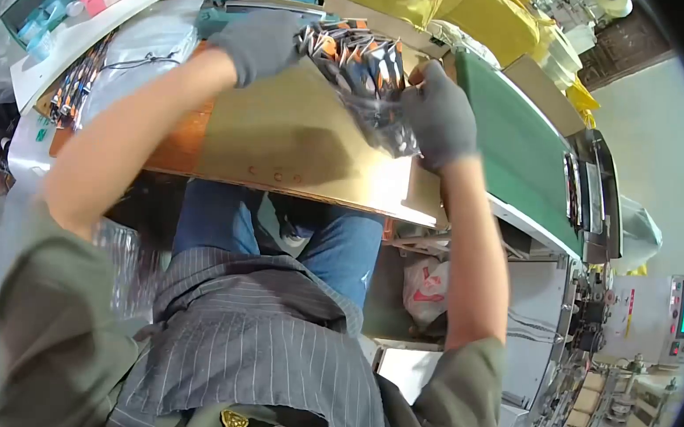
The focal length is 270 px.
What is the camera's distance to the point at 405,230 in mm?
991

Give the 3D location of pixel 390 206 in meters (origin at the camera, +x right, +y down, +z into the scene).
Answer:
(0.096, -0.014, 0.530)

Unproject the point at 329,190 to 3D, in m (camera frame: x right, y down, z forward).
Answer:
(-0.023, -0.042, 0.499)

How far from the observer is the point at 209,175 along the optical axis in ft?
1.442

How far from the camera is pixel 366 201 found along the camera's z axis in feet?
1.737

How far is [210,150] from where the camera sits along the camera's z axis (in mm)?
436

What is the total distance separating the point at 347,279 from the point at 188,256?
29.8 cm

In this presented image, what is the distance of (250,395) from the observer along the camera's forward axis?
0.129 meters

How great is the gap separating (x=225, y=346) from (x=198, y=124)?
0.414 meters

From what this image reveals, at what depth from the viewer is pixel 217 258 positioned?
417 mm

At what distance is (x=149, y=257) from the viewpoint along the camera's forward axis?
2.097ft

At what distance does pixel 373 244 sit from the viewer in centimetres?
54.8

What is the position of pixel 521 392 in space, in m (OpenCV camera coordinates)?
(1.011, 0.900, 0.958)

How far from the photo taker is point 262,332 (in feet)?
0.648
